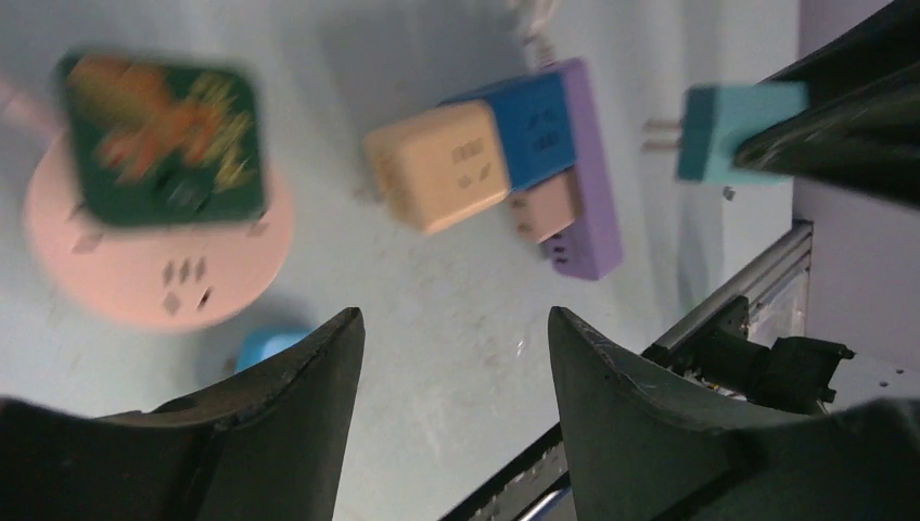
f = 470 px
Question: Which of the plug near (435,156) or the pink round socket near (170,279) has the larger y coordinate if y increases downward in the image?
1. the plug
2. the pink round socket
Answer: 2

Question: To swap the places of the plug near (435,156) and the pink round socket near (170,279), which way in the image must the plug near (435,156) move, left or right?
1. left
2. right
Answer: 1

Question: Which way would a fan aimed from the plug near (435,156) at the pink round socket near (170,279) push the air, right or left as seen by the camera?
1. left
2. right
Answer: 1

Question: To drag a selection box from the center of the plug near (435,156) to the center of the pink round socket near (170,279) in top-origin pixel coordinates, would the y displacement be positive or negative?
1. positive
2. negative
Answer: 1

